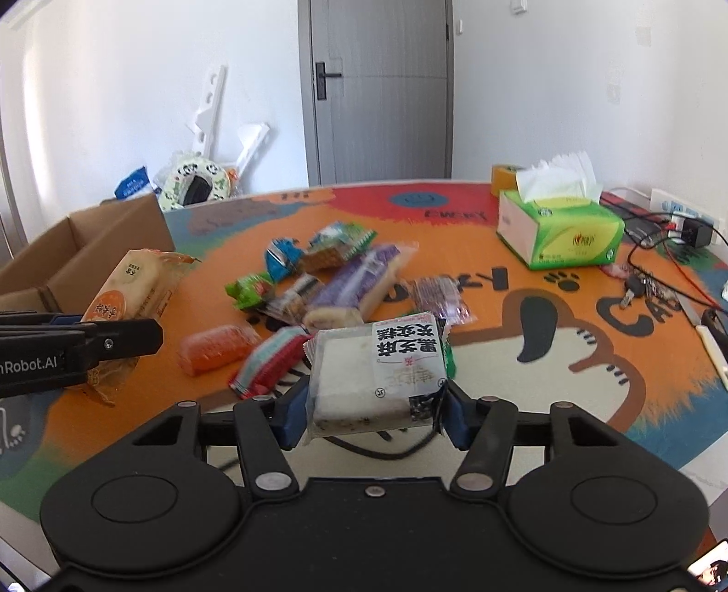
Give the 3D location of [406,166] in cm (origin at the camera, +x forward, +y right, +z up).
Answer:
(196.4, 25.3, 78.4)

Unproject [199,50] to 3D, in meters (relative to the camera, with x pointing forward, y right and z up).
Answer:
(1.422, -0.956, 1.406)

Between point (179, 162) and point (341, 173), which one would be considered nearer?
point (179, 162)

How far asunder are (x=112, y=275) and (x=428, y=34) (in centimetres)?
207.7

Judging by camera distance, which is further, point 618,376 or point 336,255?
point 336,255

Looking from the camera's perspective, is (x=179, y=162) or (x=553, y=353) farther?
(x=179, y=162)

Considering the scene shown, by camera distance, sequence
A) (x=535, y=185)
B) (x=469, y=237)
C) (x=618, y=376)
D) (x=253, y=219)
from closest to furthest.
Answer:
(x=618, y=376)
(x=535, y=185)
(x=469, y=237)
(x=253, y=219)

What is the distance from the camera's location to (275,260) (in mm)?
334

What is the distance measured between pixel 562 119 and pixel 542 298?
0.896 meters

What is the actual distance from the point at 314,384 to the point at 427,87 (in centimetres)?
204.2

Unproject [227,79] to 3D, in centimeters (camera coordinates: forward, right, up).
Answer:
(155.1, -78.4, 122.5)

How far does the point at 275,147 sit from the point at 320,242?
5.722 ft

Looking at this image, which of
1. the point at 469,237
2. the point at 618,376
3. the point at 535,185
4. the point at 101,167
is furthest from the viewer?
the point at 101,167

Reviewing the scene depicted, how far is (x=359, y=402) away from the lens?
0.392 feet

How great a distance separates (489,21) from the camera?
1080 mm

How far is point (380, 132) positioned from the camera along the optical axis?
6.039 feet

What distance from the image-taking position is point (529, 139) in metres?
1.063

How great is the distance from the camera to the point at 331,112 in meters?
1.747

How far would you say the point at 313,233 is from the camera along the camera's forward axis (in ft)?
1.429

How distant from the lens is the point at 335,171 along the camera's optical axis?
193.9cm

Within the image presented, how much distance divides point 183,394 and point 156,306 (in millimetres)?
83

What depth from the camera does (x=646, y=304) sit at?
269 millimetres

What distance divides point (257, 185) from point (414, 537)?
2099 mm
